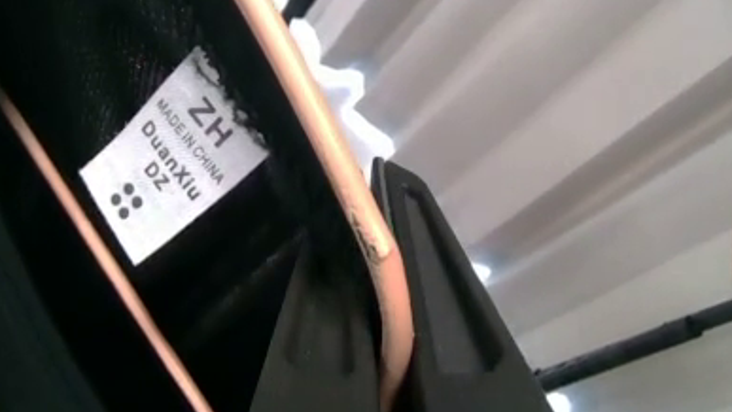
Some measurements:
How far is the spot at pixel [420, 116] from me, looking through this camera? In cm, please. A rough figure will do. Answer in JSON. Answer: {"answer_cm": 151}
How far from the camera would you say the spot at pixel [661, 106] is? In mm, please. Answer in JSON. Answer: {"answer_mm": 1104}
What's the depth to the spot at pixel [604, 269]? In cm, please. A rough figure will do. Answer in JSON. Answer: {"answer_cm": 124}
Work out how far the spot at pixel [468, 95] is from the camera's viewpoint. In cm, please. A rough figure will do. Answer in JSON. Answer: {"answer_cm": 139}
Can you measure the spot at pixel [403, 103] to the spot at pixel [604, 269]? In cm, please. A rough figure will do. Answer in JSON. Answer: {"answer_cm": 61}
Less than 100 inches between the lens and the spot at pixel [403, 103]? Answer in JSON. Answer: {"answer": true}
